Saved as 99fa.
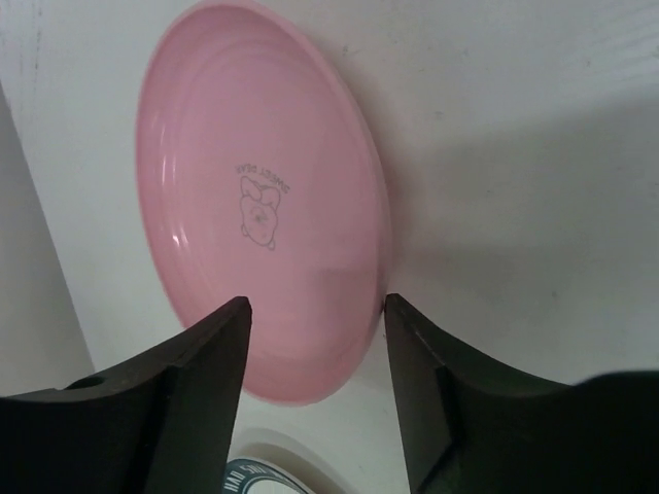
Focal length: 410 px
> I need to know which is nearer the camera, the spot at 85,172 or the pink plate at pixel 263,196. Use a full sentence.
Comparing how far the spot at 85,172 and the pink plate at pixel 263,196 are from the camera, the nearer is the pink plate at pixel 263,196.
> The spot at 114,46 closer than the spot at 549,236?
no
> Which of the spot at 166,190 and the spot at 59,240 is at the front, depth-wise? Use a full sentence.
Of the two, the spot at 166,190 and the spot at 59,240, the one nearest the camera is the spot at 166,190.
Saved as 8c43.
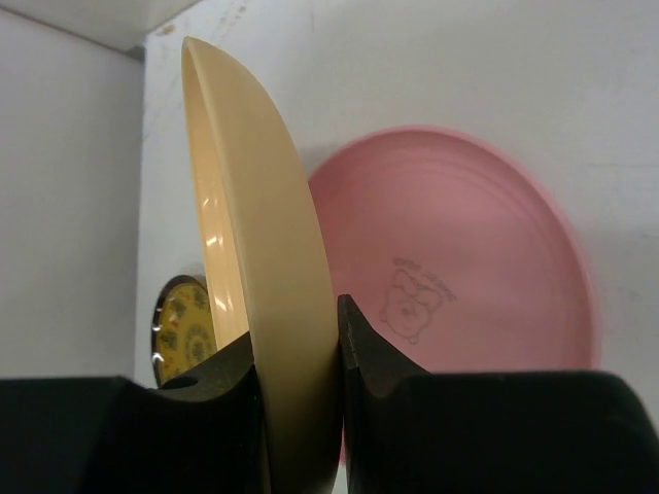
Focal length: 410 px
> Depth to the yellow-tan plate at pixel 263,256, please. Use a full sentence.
The yellow-tan plate at pixel 263,256 has a depth from the camera of 3.4 inches.
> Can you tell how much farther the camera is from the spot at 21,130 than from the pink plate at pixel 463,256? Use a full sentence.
How much farther the spot at 21,130 is than the pink plate at pixel 463,256 from the camera: 10.8 inches.
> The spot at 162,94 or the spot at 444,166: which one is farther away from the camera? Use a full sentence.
Between the spot at 162,94 and the spot at 444,166, the one lying at greater depth is the spot at 162,94.
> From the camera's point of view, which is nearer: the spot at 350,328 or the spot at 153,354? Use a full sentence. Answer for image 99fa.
Measured from the camera, the closer of the spot at 350,328 and the spot at 153,354 is the spot at 153,354.
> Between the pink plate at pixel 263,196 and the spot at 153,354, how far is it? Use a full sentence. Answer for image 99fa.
Measured point to point, the spot at 153,354 and the pink plate at pixel 263,196 are 5.2 inches apart.
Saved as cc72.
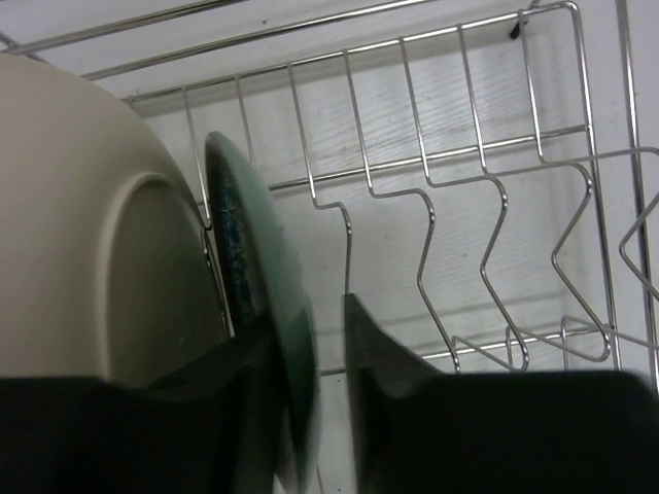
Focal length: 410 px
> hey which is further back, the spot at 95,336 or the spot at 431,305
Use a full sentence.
Depth comparison of the spot at 95,336 and the spot at 431,305: the farther is the spot at 431,305.
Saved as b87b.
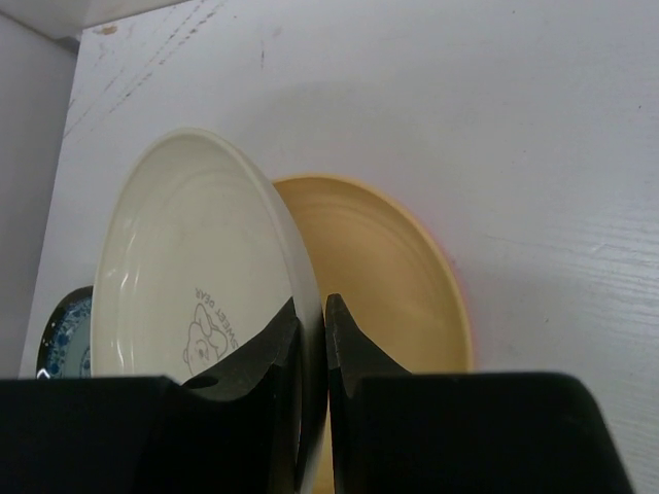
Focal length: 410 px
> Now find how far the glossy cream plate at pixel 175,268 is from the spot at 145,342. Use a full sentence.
The distance separating the spot at 145,342 and the glossy cream plate at pixel 175,268 is roughly 1.9 inches.
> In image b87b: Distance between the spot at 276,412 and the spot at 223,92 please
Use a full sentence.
The Euclidean distance from the spot at 276,412 to the spot at 223,92 measures 11.9 inches.
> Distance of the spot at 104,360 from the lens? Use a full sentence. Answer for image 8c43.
The camera sees the spot at 104,360 at a depth of 22.2 inches.
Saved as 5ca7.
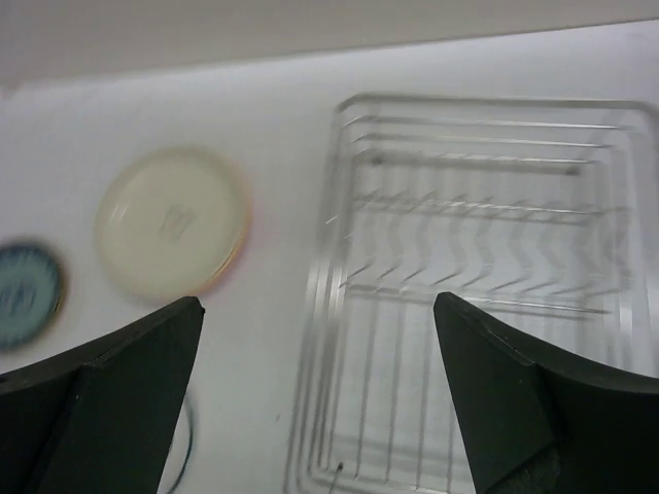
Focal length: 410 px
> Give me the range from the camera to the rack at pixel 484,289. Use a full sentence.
Along the camera's viewing axis, the rack at pixel 484,289 is 18.0 inches out.
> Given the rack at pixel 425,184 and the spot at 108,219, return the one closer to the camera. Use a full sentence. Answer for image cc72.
Comparing the rack at pixel 425,184 with the spot at 108,219, the nearer to the camera is the spot at 108,219.
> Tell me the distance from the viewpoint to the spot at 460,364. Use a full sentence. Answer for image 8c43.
The depth of the spot at 460,364 is 8.0 inches.
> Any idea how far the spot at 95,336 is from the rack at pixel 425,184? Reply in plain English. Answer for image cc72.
Straight-line distance, the spot at 95,336 to the rack at pixel 425,184: 7.8 inches.
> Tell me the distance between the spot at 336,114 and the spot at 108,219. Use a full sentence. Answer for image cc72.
A string stretched from the spot at 336,114 to the spot at 108,219 would measure 6.7 inches.
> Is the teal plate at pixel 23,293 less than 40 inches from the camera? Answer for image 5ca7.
yes
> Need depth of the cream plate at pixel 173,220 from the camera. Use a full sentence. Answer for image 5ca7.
Looking through the camera, the cream plate at pixel 173,220 is about 21.1 inches away.
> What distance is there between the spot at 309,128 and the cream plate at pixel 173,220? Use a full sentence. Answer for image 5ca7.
The Euclidean distance from the spot at 309,128 to the cream plate at pixel 173,220 measures 8.6 inches.
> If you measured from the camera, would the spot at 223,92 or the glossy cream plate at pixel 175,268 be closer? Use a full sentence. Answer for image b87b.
Out of the spot at 223,92 and the glossy cream plate at pixel 175,268, closest to the camera is the glossy cream plate at pixel 175,268.
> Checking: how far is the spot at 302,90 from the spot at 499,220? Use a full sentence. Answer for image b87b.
The distance separating the spot at 302,90 and the spot at 499,220 is roughly 6.4 inches.
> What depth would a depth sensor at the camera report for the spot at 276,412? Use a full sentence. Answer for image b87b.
Seen from the camera, the spot at 276,412 lies at a depth of 3.0 inches.
